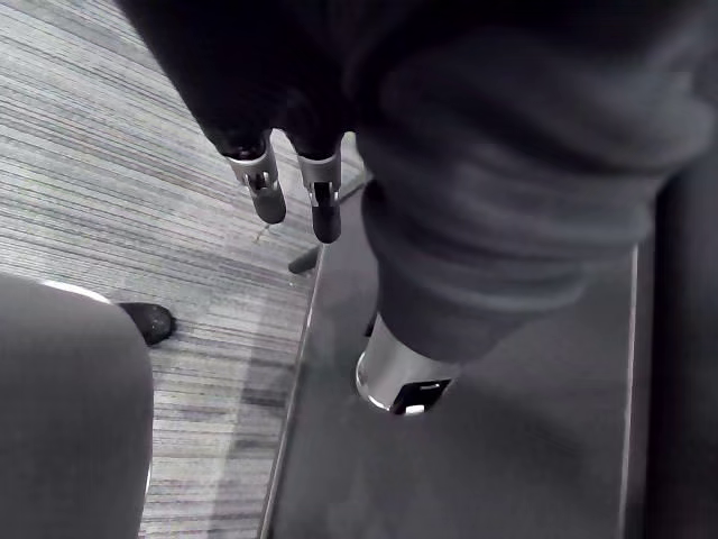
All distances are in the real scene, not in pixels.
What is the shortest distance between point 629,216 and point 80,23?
0.778 metres

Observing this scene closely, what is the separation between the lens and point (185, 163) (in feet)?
1.898

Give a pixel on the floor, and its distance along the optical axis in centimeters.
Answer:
(136, 201), 54.1 centimeters

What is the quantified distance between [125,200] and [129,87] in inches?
7.32

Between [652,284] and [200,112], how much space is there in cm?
16.9

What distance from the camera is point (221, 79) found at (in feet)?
0.247

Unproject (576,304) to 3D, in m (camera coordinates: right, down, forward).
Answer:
(0.098, 0.011, 0.160)

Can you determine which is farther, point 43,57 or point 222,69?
point 43,57

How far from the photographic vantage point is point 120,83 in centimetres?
54.1

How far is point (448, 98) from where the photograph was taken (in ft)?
0.173

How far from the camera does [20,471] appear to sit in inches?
4.98

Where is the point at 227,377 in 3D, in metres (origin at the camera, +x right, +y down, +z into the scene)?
(-0.242, 0.165, 0.591)

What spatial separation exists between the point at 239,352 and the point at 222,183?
0.299 metres

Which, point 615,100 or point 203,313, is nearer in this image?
point 615,100

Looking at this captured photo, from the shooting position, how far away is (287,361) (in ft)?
2.114

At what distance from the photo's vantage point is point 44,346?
14.7 cm

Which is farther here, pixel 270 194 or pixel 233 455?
pixel 233 455

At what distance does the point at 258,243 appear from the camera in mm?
629
